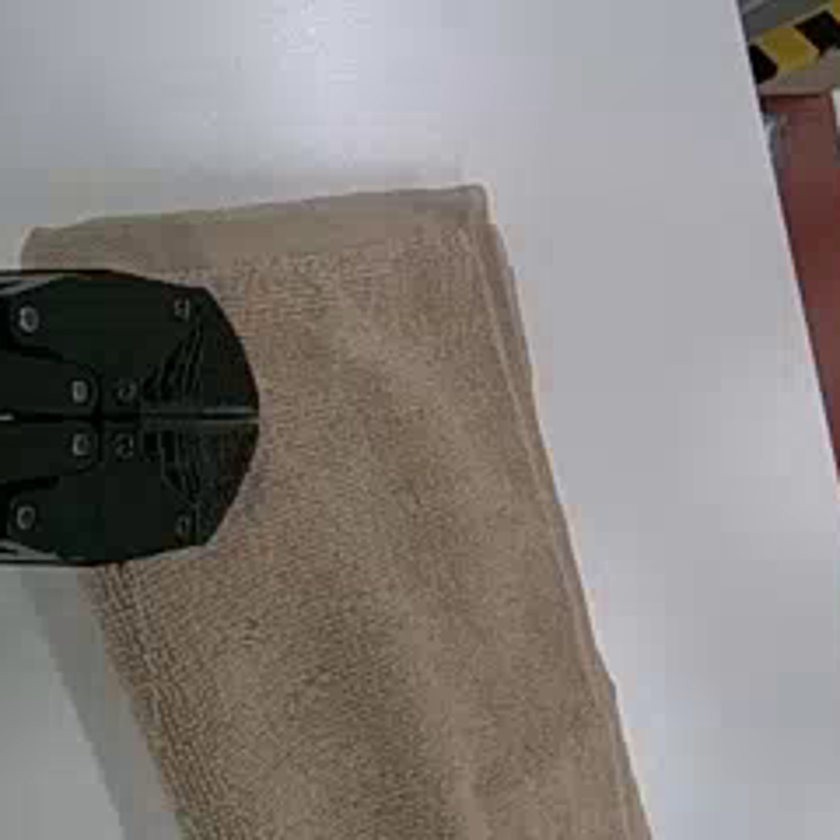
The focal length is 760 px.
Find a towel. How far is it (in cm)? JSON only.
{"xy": [358, 663], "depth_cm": 22.4}
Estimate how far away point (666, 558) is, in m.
0.364
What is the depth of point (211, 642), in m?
0.201
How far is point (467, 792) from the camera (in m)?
0.245
